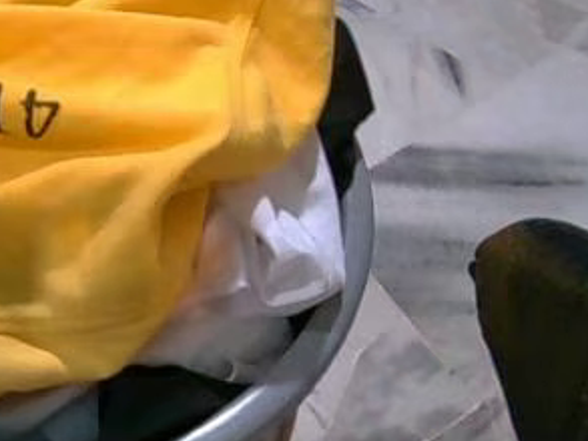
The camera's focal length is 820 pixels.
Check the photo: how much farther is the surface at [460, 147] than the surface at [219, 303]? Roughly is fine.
About 93 cm.
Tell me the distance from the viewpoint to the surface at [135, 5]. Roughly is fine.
About 31 cm.
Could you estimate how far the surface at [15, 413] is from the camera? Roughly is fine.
About 29 cm.
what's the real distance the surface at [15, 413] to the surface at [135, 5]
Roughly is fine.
About 16 cm.
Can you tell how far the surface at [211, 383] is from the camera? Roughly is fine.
About 30 cm.
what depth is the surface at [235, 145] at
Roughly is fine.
About 27 cm.
